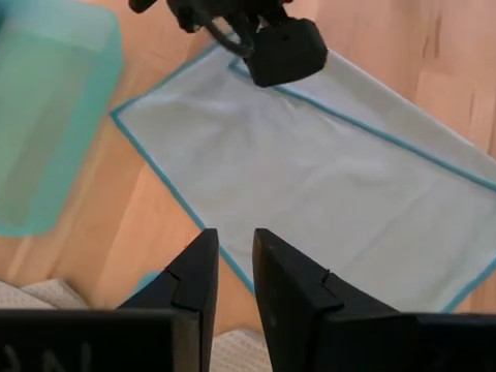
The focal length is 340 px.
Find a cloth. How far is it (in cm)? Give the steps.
Pixel: (312, 159)
Opposite edges: (162, 83), (471, 289)
Size in the image = sqrt((471 - 162)**2 + (289 - 83)**2) = 371 px
Physical size ~ 41.1 cm
Distance = focal length * physical size / size in the image = 340 * 41.1 / 371 = 37.7 cm
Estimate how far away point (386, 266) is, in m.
0.35
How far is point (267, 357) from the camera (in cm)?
32.4
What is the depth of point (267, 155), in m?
0.38
